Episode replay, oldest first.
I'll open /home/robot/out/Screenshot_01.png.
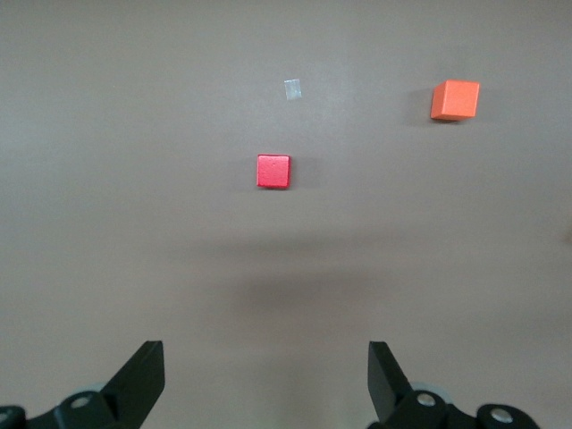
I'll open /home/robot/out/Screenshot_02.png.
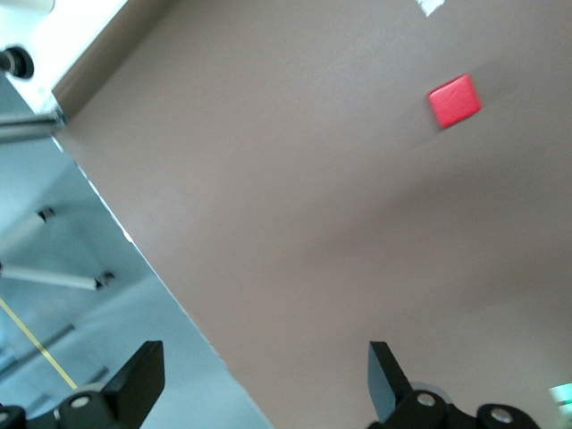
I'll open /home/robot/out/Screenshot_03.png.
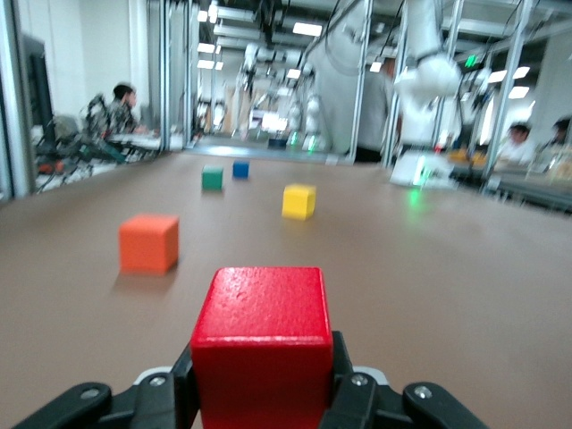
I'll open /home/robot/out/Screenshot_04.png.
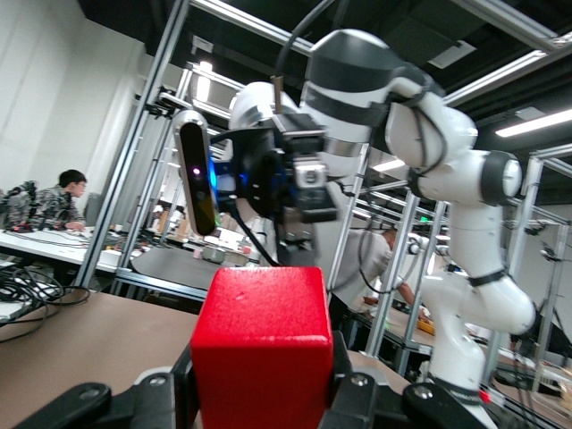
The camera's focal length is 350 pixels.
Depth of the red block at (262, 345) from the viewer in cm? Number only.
12.0
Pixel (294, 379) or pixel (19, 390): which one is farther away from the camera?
pixel (19, 390)
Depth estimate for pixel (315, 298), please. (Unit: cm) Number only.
14.1
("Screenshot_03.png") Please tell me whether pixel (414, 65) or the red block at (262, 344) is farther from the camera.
pixel (414, 65)
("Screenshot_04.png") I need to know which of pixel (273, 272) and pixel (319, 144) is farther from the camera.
pixel (319, 144)
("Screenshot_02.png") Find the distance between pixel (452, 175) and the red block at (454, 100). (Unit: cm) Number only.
11.8
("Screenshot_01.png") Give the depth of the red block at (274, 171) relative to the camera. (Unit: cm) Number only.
52.7
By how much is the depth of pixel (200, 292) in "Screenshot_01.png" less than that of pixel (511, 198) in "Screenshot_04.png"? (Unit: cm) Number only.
10.6
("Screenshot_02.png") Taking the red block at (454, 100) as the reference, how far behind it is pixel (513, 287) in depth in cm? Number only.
10.4
